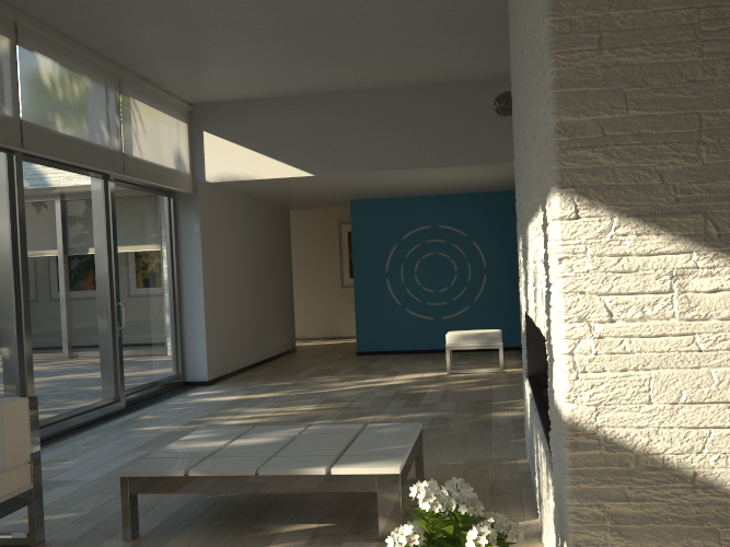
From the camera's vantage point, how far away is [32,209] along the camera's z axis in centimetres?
707

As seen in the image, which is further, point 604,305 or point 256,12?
point 256,12

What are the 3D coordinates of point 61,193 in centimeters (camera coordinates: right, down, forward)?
(-239, -63, 758)

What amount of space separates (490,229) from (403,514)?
9.31m

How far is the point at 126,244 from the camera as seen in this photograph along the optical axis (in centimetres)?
911

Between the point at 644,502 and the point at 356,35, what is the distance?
612cm

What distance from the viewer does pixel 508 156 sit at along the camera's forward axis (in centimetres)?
1002

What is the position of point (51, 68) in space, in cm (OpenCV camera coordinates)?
(-232, -152, 716)

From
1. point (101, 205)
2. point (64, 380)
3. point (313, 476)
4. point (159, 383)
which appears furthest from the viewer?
point (159, 383)

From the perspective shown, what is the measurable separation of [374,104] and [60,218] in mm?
3880

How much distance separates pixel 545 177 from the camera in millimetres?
2672

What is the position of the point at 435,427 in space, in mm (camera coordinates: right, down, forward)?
(502, 1105, 6965)

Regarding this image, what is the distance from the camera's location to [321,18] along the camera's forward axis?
7.31 metres

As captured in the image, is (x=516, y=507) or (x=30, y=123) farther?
(x=30, y=123)

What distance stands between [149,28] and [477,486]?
4.37 meters

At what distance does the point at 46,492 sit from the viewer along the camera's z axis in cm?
521

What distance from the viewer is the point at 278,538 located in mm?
4097

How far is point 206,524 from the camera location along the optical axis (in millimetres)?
4384

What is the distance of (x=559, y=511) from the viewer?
264cm

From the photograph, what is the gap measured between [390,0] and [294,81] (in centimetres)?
275

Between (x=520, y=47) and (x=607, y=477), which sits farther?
(x=520, y=47)

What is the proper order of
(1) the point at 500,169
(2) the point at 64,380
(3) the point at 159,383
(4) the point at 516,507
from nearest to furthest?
(4) the point at 516,507 → (2) the point at 64,380 → (3) the point at 159,383 → (1) the point at 500,169

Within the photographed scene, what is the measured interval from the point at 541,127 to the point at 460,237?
10.7 metres
